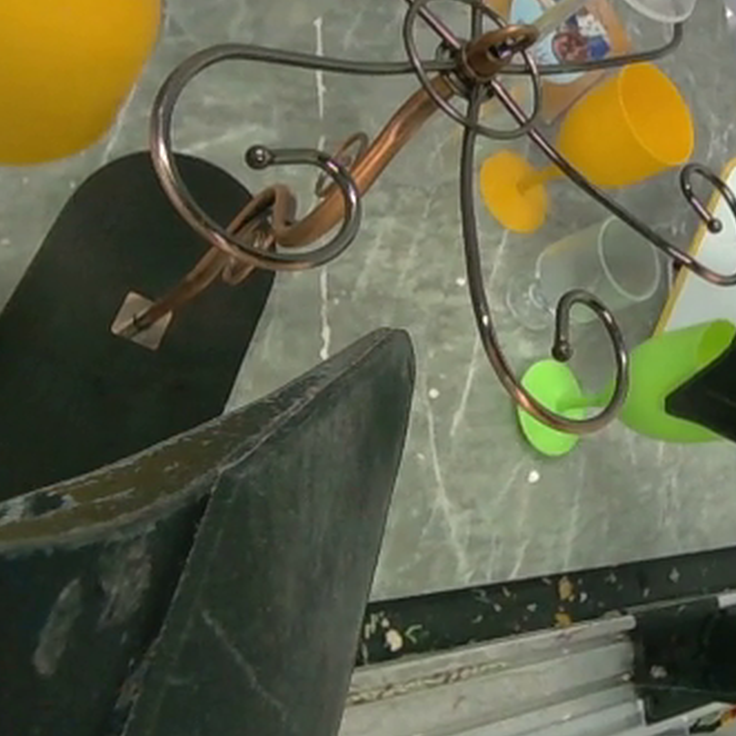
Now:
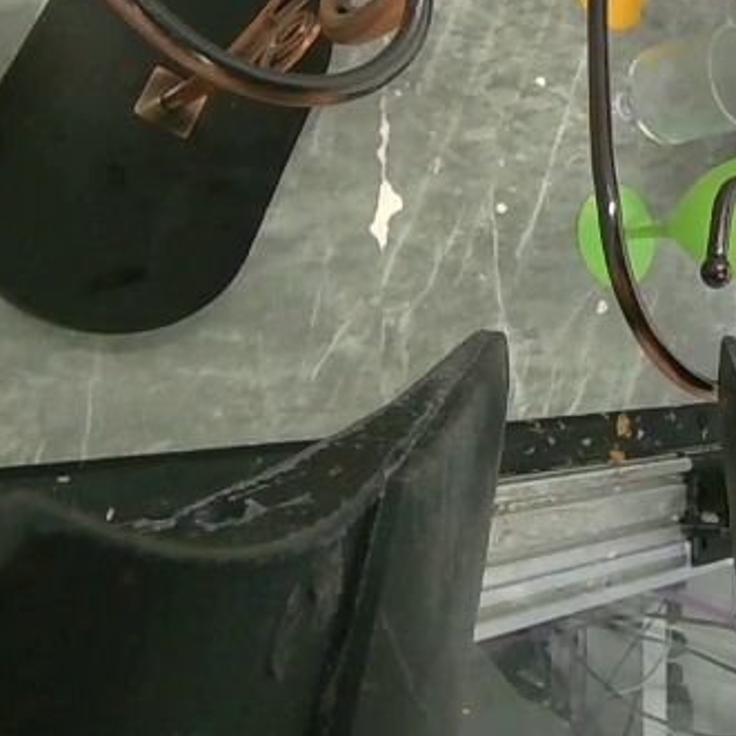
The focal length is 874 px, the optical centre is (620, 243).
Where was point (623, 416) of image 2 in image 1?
[565, 580]
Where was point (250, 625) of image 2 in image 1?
on the gripper
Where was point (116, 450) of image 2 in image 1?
hidden
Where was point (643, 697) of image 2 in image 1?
out of view
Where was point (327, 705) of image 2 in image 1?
on the gripper
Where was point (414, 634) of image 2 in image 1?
on the gripper
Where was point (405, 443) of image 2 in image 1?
on the gripper
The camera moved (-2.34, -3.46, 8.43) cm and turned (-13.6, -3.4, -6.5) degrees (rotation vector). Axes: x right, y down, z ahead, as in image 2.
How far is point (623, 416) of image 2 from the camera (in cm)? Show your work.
Same point in image 1: (565, 580)
Lens distortion: small
Corrected for the turn = (565, 580) rotated by (13.6, 3.4, 6.5) degrees = (595, 353)
Shift in y = 353 - 416 = -63 px
Pixels from centre = 353 - 243 = 110 px
Depth = (focal length * move down - pixels from centre * move ahead) / shift = (874 * (-3.46) - 110 * 8.43) / (-63) = (-3024.04 - 927.3) / (-63) = -3951.34 / (-63) = 62.7 cm
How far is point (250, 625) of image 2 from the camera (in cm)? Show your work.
Same point in image 1: it moves with the camera, so can't triangulate
Depth by eye ~ 5.3 cm
